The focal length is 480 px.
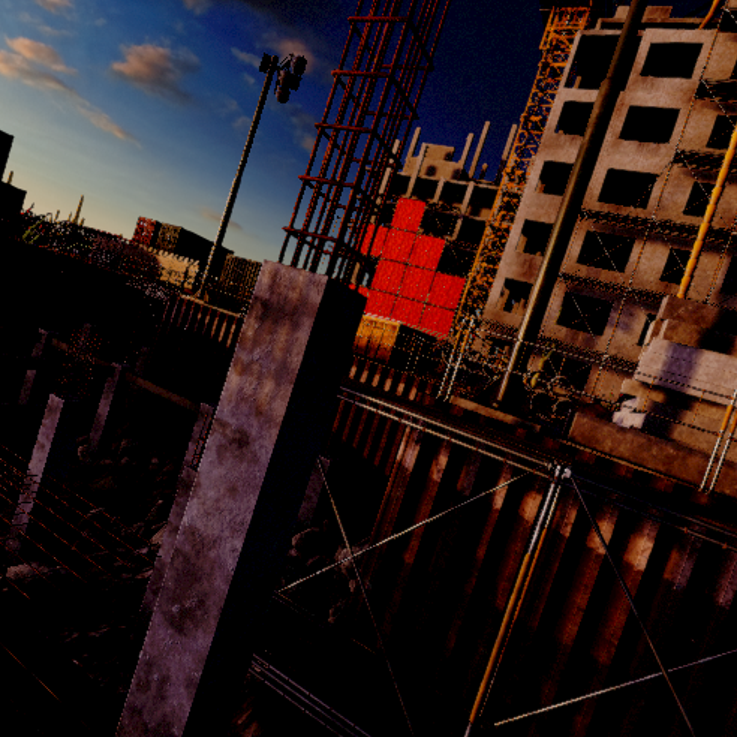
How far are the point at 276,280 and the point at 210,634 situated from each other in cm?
261

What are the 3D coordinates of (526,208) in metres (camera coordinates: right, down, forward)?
(10.47, -10.46, 31.13)

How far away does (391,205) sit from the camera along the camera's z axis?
212 ft

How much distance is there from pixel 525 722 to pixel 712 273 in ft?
91.5

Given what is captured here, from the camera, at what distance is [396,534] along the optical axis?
7689mm

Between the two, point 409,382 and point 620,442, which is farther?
point 409,382

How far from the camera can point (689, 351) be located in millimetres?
8792

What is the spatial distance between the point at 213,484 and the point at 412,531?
4688mm

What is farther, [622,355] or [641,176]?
[641,176]

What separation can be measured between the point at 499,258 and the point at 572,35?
22.1 m

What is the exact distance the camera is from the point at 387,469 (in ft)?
54.1

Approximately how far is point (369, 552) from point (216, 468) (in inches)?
201

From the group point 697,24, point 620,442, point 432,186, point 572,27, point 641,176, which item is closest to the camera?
point 620,442

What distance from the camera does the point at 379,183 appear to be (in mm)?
3720

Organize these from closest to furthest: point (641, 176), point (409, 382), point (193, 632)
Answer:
point (193, 632), point (409, 382), point (641, 176)

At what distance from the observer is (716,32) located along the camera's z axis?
2563 centimetres

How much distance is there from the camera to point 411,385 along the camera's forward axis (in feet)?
54.3

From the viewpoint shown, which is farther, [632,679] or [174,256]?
[174,256]

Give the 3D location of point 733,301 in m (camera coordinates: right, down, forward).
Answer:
(20.26, -3.69, 25.21)

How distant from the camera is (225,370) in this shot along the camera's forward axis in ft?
66.9

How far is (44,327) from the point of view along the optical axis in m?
26.4

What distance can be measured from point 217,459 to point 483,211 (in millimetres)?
63948

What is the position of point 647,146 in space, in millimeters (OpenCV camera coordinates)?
(16956, -13438, 28170)
